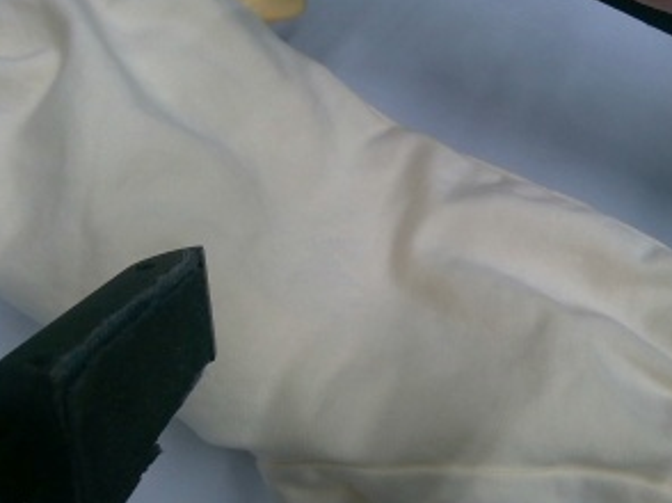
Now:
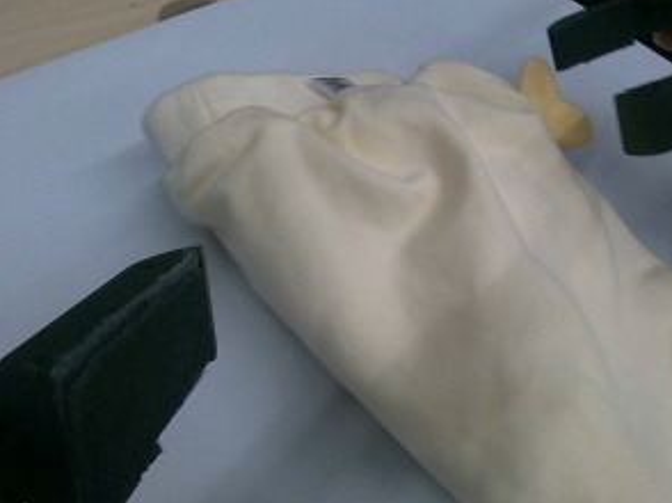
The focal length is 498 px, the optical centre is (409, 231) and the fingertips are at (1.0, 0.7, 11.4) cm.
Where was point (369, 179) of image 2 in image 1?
out of view
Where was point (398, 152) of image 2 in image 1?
[14, 31]
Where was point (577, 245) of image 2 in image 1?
[255, 110]
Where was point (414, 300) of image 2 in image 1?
[28, 177]
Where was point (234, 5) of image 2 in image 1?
out of view
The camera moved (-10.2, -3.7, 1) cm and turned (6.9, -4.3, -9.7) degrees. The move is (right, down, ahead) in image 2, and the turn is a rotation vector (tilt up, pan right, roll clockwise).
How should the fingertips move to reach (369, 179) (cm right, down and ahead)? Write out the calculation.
Same point in image 1: out of view, so can't triangulate
Depth by eye ≈ 15.5 cm
Right of the camera = (x − centre x) × depth / focal length = (369 − 409) × 15.5 / 498 = -1.2 cm
Down from the camera = (y − centre y) × depth / focal length = (179 − 231) × 15.5 / 498 = -1.6 cm
Offset = (right, down, depth) − fingertips = (-1.2, -1.6, 15.5) − (1.0, 0.7, 11.4) = (-2.2, -2.3, 4.1) cm
Between the fingers? no
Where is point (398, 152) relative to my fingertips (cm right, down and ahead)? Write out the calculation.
Same point in image 1: (14, 31)
Lens distortion: small
With the camera's turn undone = (14, 31) rotated by (-6.9, 4.3, 9.7) degrees = (117, 52)
Disparity in x = 117 − 398 = -281 px
Pixels from centre = 117 − 409 = -292 px
Depth = (focal length × move right − pixels from centre × move ahead) / disparity = (498 × (-10.2) − (-292) × 1) / (-281) = (-5079.6 − (-292)) / (-281) = -4787.6 / (-281) = 17.0 cm
Right of the camera = (x − centre x) × depth / focal length = (398 − 409) × 17.0 / 498 = -0.4 cm
Down from the camera = (y − centre y) × depth / focal length = (152 − 231) × 17.0 / 498 = -2.7 cm
Offset = (right, down, depth) − fingertips = (-0.4, -2.7, 17.0) − (1.0, 0.7, 11.4) = (-1.4, -3.4, 5.6) cm
Between the fingers? no
